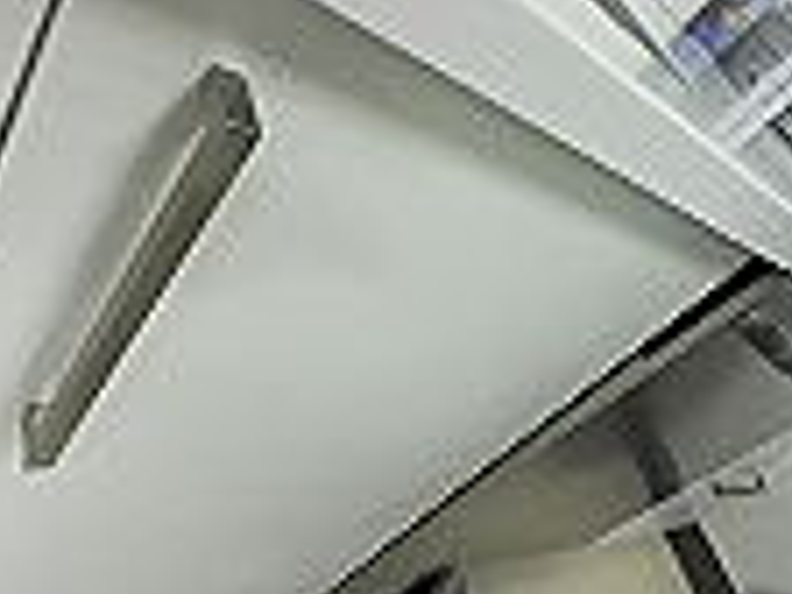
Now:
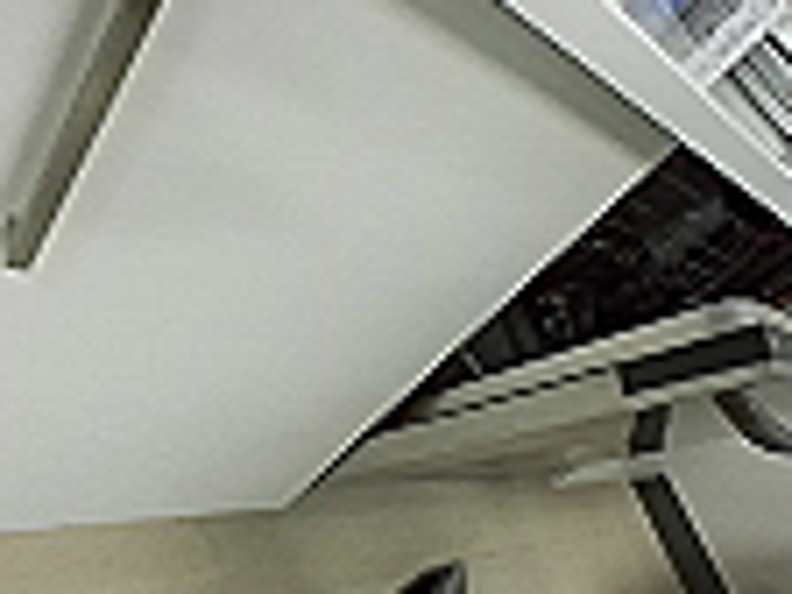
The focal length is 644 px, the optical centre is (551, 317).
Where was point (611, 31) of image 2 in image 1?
[722, 174]
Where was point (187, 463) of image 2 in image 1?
[215, 579]
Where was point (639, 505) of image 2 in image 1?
[675, 562]
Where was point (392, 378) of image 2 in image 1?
[436, 484]
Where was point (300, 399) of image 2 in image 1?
[338, 513]
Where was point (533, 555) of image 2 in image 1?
out of view
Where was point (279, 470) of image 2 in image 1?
[311, 572]
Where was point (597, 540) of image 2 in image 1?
out of view
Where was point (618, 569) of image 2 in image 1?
out of view
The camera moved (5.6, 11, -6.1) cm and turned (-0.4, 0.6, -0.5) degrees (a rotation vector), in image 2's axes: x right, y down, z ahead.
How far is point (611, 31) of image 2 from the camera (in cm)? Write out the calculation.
Match in image 1: (722, 174)
Lens distortion: small
Corrected for the turn = (722, 174) rotated by (0.4, -0.6, 0.5) degrees = (716, 171)
Disparity in y = 171 − 31 = 140 px
Pixels from centre = 171 − 317 = -146 px
Depth = (focal length × move down − pixels from centre × move ahead) / disparity = (644 × 11 − (-146) × (-6.1)) / 140 = (7084 − 890.6) / 140 = 6193.4 / 140 = 44.2 cm
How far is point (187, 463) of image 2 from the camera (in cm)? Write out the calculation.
Match in image 1: (215, 579)
Lens distortion: small
Corrected for the turn = (215, 579) rotated by (0.4, -0.6, 0.5) degrees = (205, 572)
Disparity in y = 572 − 463 = 109 px
Pixels from centre = 572 − 317 = 255 px
Depth = (focal length × move down − pixels from centre × move ahead) / disparity = (644 × 11 − 255 × (-6.1)) / 109 = (7084 − (-1555.5)) / 109 = 8639.5 / 109 = 79.3 cm
